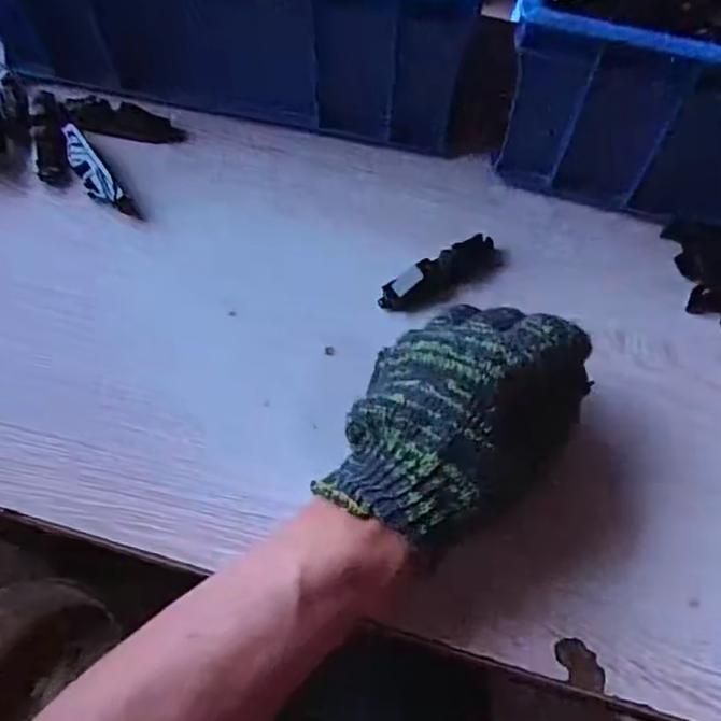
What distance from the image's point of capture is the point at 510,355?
0.31 meters

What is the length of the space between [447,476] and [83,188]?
0.32 metres

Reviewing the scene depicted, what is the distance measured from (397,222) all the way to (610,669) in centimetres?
28.7

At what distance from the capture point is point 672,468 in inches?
14.75

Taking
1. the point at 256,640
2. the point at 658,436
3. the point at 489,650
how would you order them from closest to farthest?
the point at 256,640 < the point at 489,650 < the point at 658,436

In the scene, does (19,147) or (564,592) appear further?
(19,147)

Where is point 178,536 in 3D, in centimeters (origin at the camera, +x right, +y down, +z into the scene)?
(-9.7, 9.3, 35.9)

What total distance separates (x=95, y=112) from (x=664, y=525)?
44.3cm

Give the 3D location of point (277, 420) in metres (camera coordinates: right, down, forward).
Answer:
(-0.048, 0.034, 0.389)

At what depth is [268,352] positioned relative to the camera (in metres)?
0.41

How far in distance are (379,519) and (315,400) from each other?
10.5 centimetres

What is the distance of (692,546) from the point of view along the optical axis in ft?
1.18

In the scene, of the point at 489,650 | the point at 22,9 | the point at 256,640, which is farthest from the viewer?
the point at 22,9

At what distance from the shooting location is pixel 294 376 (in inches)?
15.73

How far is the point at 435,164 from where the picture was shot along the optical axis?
1.529ft

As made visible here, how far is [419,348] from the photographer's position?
328 mm

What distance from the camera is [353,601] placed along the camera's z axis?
29.9cm

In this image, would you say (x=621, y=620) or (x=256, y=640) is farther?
(x=621, y=620)

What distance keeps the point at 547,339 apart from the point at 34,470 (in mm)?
286

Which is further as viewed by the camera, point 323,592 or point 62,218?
point 62,218

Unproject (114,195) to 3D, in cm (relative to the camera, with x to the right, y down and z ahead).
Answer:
(-16.1, -10.8, 44.4)

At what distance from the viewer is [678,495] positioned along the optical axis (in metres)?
0.37

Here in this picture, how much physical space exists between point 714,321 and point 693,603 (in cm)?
16.9
